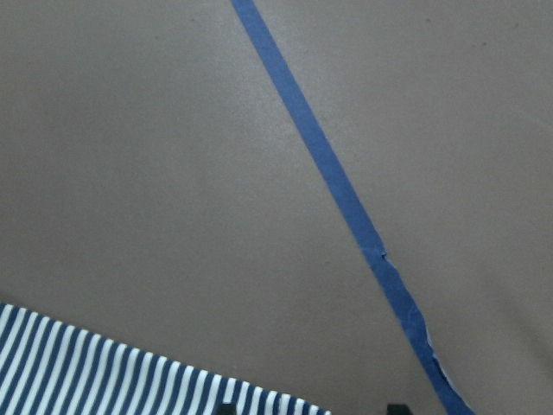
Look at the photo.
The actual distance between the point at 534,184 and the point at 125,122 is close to 19 cm.
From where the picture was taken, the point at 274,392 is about 17 cm away.
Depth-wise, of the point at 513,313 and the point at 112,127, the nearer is the point at 513,313.
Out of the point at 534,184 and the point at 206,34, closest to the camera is the point at 534,184.
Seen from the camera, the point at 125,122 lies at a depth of 20 cm.
